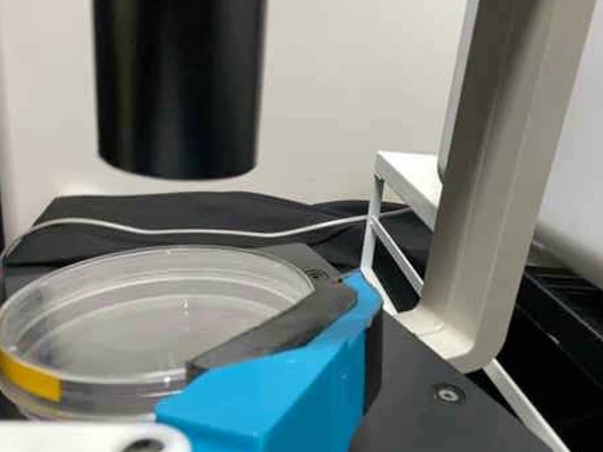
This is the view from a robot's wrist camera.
- the black column at x=179, y=49 observed depth: 14.7cm
- distance camera to the spot at pixel x=501, y=77: 23.5cm
- est. distance the black column at x=179, y=49 to the spot at pixel x=506, y=121: 14.2cm
- depth excess of the spot at pixel x=559, y=67 over the spot at pixel x=187, y=92: 7.0cm
